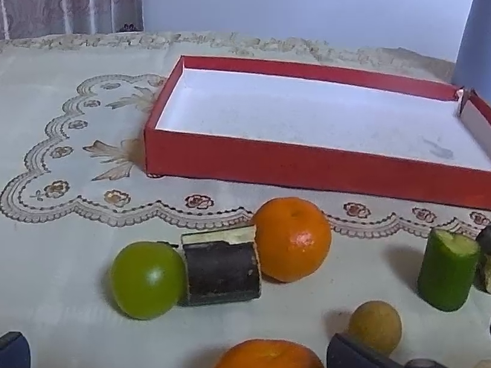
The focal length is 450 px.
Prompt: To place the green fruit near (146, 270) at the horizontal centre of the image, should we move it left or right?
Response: right

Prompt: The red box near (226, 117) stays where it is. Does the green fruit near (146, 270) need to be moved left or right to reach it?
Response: right

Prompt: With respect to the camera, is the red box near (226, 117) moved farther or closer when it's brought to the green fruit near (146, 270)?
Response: closer

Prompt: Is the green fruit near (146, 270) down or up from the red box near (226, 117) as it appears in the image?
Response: down

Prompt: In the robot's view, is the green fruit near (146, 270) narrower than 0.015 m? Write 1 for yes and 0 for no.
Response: 0

